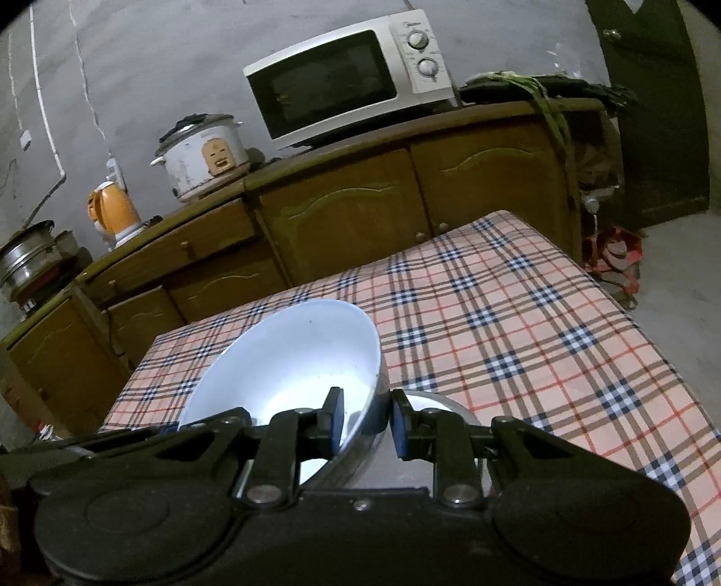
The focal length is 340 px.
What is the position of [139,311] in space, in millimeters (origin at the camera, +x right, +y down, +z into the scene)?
(-716, -15, 915)

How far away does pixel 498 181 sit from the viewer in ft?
2.222

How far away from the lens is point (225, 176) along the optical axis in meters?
0.867

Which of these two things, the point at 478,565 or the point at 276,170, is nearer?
the point at 478,565

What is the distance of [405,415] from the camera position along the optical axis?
10.4 centimetres

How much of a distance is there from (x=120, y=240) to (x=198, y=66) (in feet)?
2.359

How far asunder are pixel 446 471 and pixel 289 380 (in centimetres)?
14.4

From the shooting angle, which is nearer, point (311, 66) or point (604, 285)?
point (311, 66)

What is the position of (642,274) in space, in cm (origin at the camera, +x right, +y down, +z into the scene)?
(109.8, -16.1, 96.5)

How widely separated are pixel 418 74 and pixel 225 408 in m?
0.771

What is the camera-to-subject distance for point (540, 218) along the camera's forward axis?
715 mm

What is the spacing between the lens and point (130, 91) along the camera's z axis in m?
0.914

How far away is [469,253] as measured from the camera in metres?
0.587

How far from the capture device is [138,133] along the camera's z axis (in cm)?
102.5

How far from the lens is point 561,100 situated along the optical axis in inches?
21.88

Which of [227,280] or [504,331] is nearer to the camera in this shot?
[504,331]

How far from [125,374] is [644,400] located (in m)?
1.437
